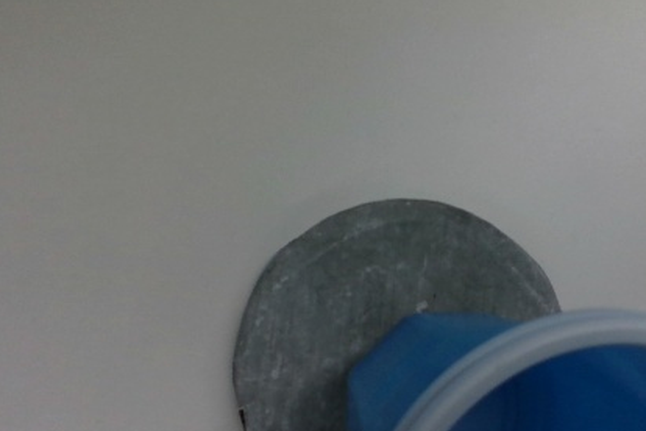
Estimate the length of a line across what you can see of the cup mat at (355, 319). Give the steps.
Real span ≈ 8.0 cm
Endpoints: (234, 397), (497, 229)
Span in the image = sqrt((497 - 234)^2 + (397 - 229)^2) = 312 px
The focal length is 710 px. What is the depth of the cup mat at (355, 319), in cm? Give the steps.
Depth = focal length * real span / span in the image = 710 * 8.0 / 312 = 18.2 cm
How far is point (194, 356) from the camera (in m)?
0.183
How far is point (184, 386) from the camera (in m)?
0.182
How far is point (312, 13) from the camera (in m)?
0.188
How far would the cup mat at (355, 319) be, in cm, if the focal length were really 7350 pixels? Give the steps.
Depth = focal length * real span / span in the image = 7350 * 8.0 / 312 = 188.5 cm
